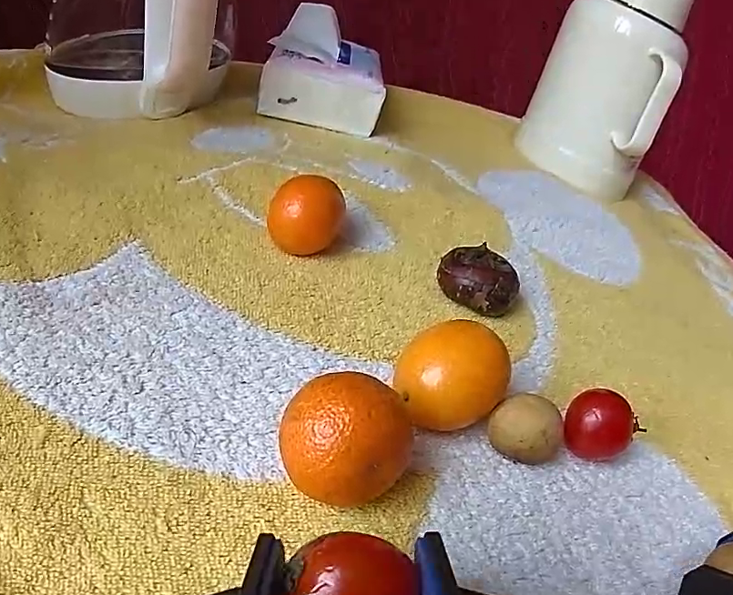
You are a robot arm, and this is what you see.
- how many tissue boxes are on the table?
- just one
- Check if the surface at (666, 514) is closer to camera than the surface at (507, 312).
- Yes
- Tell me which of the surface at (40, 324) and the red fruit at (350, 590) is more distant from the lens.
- The surface at (40, 324)
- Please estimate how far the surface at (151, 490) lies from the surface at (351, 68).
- Around 0.355 m
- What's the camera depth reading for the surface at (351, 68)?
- Around 0.411 m
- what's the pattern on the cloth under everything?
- It's a fuzzy yellow cloth with irregular white shapes and lines on it.
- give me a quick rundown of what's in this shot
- Several round fruits or vegetables sit on a yellow and white cloth in front of a gripper holding a red one, with a glass pot, a tissue box and a cream jug at the back.
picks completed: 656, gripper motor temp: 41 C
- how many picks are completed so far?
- 656 picks are completed so far.
